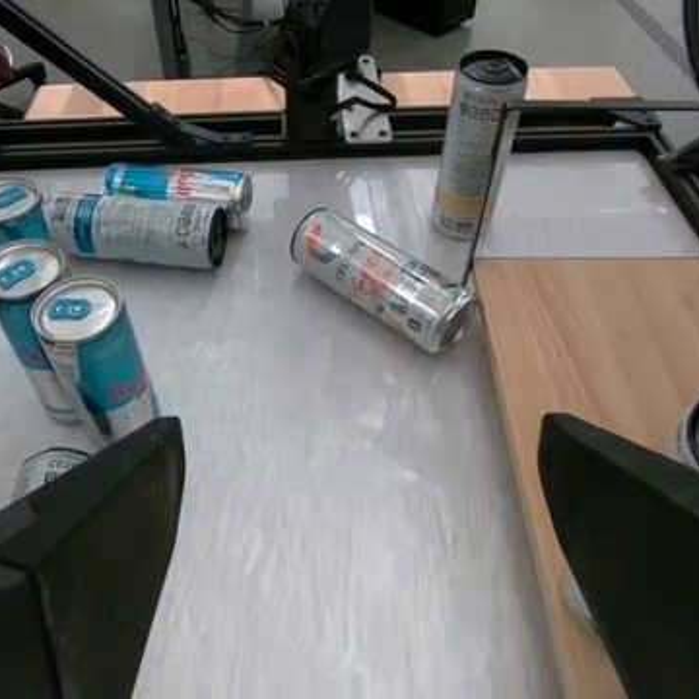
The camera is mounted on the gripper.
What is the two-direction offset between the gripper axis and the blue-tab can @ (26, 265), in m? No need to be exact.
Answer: Left 0.18 m, down 0.03 m
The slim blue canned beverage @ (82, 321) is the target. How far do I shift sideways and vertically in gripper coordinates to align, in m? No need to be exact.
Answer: Left 0.14 m, down 0.06 m
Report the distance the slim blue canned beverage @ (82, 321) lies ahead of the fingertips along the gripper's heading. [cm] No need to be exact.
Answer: Around 24 cm
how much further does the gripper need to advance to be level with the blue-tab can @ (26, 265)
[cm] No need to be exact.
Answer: Around 28 cm
